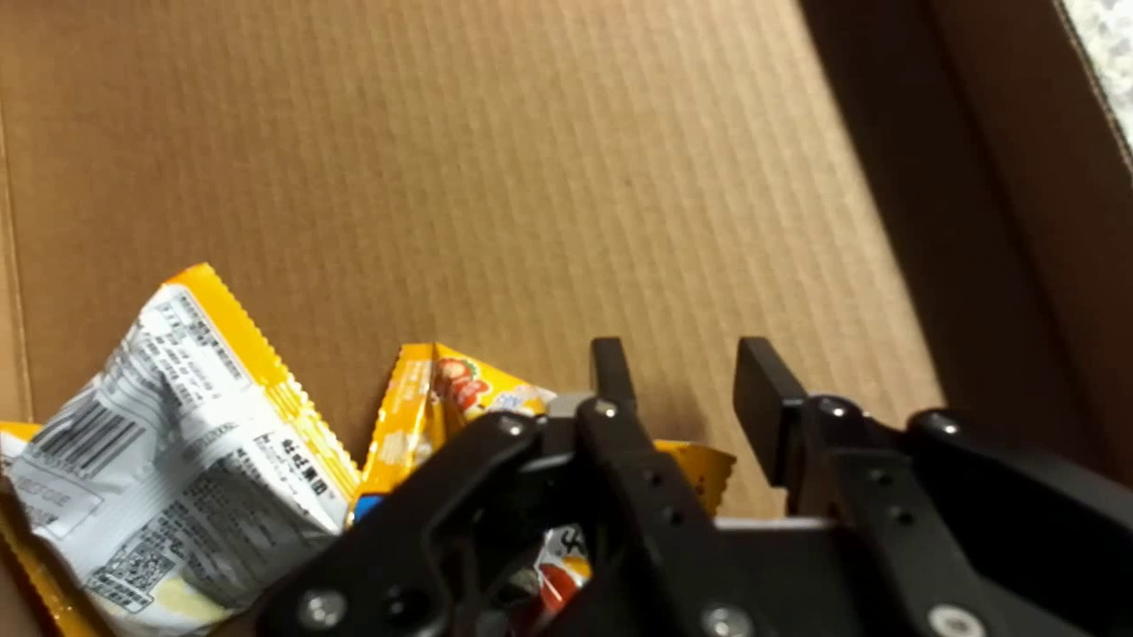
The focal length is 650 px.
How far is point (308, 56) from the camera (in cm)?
23.0
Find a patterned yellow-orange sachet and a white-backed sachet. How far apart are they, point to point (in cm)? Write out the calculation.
Patterned yellow-orange sachet: pixel (456, 399), depth ≈ 18.4 cm
White-backed sachet: pixel (187, 461), depth ≈ 17.7 cm
Difference across the image ≈ 7.4 cm
Depth difference = 18.4 - 17.7 = 0.7 cm
Total distance = √(difference across the image² + depth difference²) = √(7.4² + 0.7²) = 7.4 cm
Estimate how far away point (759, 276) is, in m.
0.20
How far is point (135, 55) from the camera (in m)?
0.24
